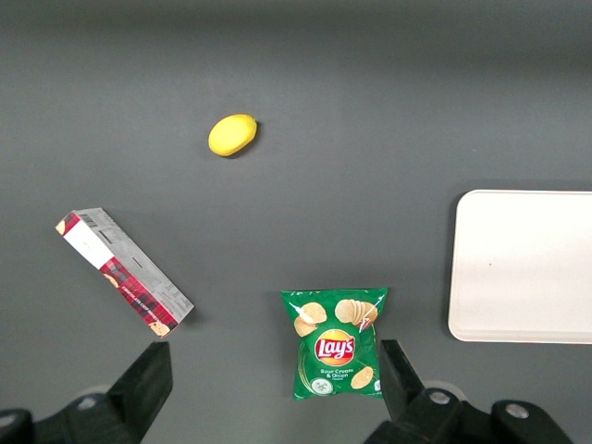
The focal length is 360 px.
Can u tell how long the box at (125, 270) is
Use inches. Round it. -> 9in
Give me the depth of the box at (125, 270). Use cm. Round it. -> 54cm
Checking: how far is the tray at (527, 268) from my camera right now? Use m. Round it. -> 0.61m
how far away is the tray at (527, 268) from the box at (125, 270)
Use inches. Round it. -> 26in
